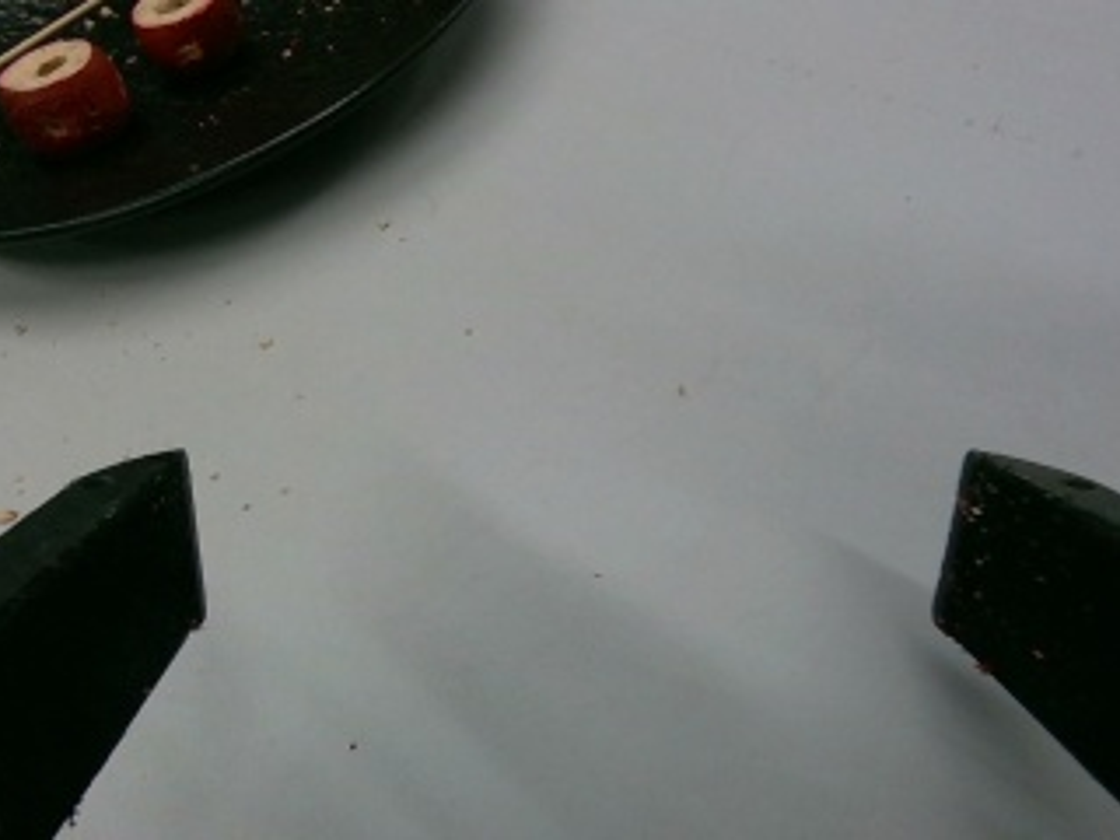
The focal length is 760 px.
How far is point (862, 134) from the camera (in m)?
0.160
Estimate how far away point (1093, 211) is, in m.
0.136
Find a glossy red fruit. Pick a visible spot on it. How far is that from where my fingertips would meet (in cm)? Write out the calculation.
Where the fingertips would meet: pixel (555, 464), depth ≈ 11.2 cm
Glossy red fruit: pixel (61, 89), depth ≈ 18.9 cm
Forward = object depth − fingertip depth = 18.9 − 11.2 = 7.7 cm
Right of the fingertips ≈ -11.7 cm
Down from the fingertips ≈ -8.9 cm
Straight-line distance = √(forward² + right² + down²) = √(7.7² + (-11.7)² + (-8.9)²) = 16.6 cm
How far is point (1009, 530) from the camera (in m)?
0.075
